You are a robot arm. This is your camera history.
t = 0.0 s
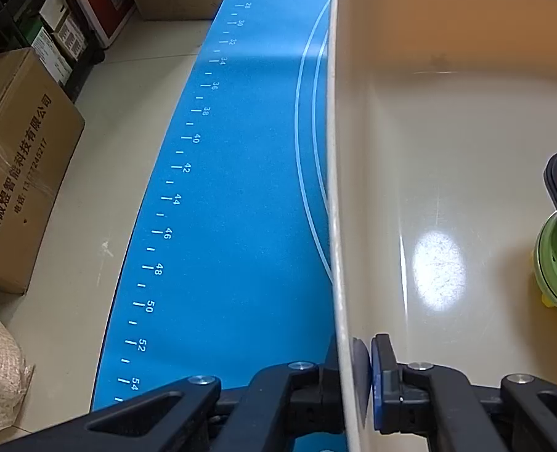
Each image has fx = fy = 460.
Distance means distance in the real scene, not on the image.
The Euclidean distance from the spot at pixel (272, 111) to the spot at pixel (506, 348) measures 17.4 cm.
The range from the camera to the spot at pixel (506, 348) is 17.6 cm.
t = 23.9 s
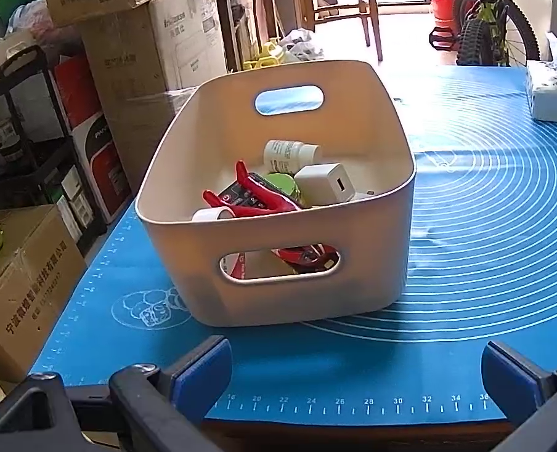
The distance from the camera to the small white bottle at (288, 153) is 50.3 cm.
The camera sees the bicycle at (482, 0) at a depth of 104.0 cm.
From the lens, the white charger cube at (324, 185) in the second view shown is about 39.3 cm away.
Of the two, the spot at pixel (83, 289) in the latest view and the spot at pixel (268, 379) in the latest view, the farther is the spot at pixel (83, 289) in the latest view.
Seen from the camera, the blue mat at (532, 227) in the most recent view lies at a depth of 38.3 cm.
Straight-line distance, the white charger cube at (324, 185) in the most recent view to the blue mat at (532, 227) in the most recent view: 19.9 cm.
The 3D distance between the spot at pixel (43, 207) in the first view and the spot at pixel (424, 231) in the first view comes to 77.4 cm.
